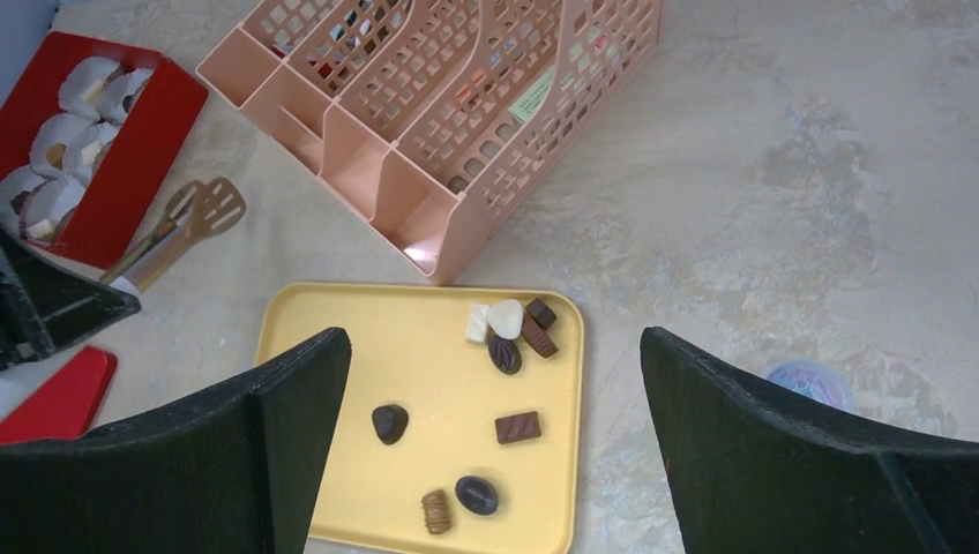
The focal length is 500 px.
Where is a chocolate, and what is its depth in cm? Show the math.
Pixel: (517, 427)
Edges: (497, 432), (539, 423)
Span in pixels = sqrt((539 - 497)**2 + (432 - 423)**2) = 43 px
True span ~ 3.5 cm
Distance = focal length * true span / span in pixels = 500 * 3.5 / 43 = 40.7 cm
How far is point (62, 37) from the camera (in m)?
0.604
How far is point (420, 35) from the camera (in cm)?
47.8
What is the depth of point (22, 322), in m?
0.306
